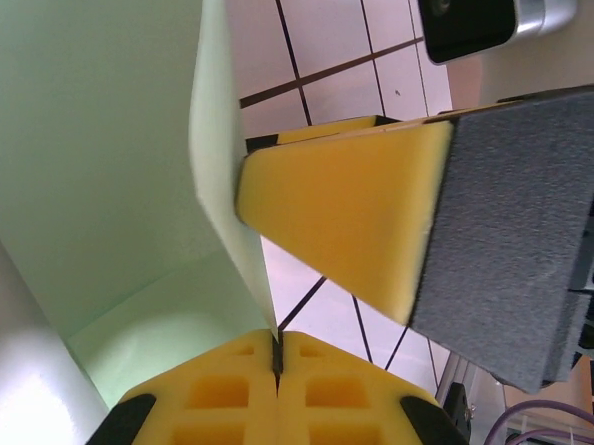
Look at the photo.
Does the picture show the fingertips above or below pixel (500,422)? above
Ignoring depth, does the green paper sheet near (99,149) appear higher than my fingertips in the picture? yes
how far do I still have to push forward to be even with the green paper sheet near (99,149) ~44 millimeters
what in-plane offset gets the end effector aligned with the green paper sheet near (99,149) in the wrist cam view 53 millimeters to the left, then 36 millimeters up
